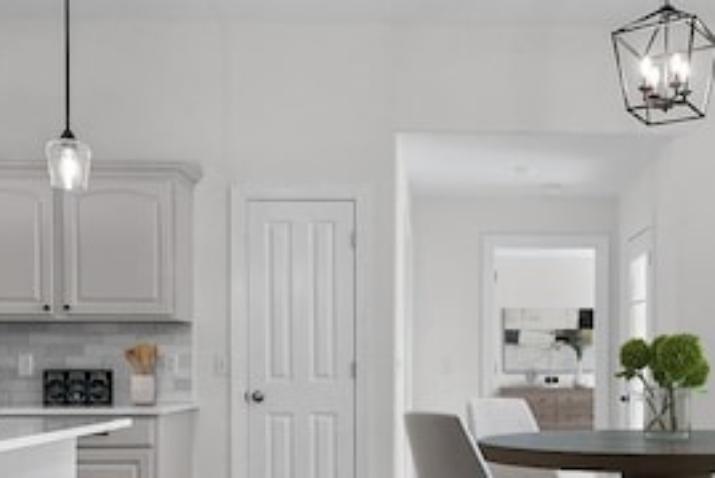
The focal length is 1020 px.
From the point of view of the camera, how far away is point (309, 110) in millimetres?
5548

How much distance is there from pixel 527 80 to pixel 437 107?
0.50 metres

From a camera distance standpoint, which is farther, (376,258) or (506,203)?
(506,203)

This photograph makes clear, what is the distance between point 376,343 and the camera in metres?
5.41

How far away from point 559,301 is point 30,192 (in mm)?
6927

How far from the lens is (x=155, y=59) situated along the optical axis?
18.5 feet

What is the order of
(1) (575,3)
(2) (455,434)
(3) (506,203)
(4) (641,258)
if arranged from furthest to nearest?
(3) (506,203)
(4) (641,258)
(1) (575,3)
(2) (455,434)

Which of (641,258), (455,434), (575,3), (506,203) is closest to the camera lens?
(455,434)

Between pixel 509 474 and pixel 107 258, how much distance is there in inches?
88.5

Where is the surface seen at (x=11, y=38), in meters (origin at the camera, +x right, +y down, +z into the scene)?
(-1.77, -1.02, 5.67)

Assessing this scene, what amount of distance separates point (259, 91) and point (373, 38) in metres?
0.67

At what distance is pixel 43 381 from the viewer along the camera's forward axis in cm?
538

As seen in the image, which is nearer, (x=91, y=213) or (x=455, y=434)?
(x=455, y=434)

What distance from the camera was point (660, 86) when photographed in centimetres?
318

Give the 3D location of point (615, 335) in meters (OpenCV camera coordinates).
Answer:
(1.97, 0.74, 7.57)

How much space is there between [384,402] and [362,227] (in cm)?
94

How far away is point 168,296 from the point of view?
16.9 ft

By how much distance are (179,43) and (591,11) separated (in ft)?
7.07

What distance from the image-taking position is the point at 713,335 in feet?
16.6

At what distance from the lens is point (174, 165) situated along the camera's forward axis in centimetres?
519

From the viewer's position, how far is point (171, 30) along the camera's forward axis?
5639 millimetres

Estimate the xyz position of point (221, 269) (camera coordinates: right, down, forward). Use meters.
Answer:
(-0.70, 0.17, 5.50)
